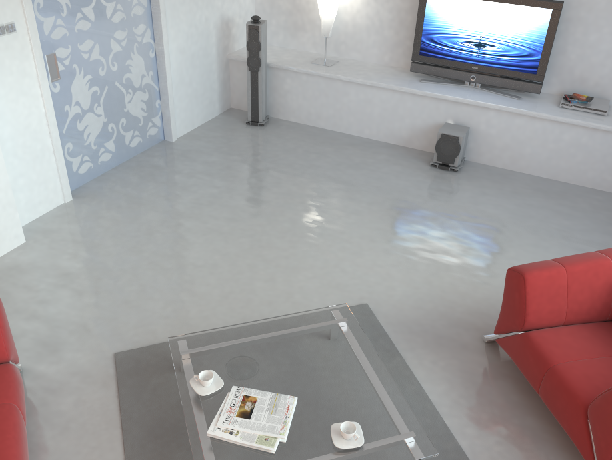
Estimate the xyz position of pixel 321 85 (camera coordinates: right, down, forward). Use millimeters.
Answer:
(173, -1597, 6556)

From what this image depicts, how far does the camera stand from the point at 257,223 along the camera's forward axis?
197 inches

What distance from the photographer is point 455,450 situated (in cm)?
311

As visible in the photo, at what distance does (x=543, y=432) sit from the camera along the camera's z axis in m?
3.24

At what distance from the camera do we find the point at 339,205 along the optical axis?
209 inches

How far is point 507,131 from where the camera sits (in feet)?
19.3

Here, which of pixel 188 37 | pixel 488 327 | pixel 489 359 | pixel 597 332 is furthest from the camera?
pixel 188 37

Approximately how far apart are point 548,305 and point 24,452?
280 cm

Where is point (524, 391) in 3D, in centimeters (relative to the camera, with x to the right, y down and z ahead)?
(130, 96, 349)

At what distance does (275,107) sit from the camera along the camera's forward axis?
6.96 m

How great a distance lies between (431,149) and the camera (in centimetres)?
633

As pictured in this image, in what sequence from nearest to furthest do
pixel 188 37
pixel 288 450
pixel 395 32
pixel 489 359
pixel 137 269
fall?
pixel 288 450
pixel 489 359
pixel 137 269
pixel 188 37
pixel 395 32

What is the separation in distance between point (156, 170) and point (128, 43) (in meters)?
1.19

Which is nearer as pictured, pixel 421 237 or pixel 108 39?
pixel 421 237

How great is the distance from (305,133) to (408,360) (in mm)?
3593

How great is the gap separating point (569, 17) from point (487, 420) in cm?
422

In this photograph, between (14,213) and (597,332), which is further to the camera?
(14,213)

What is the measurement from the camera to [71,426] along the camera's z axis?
10.4ft

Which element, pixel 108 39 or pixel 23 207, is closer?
pixel 23 207

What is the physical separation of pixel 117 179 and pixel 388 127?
2.87m

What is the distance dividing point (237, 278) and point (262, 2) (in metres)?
4.11

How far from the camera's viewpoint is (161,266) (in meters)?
4.42

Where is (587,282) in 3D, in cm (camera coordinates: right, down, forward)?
(162, 30, 339)
